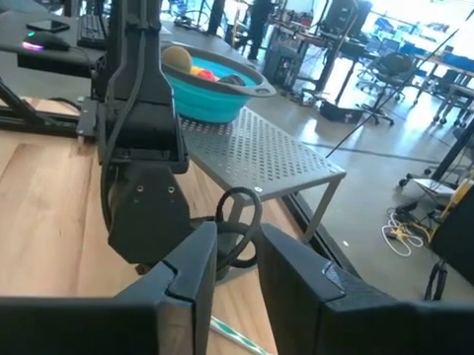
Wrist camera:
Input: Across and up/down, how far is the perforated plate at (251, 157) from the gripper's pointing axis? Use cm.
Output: Move 4.4 cm to the right and 7.7 cm down.
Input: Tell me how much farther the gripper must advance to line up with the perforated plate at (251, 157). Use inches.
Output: It's 13.6 in.
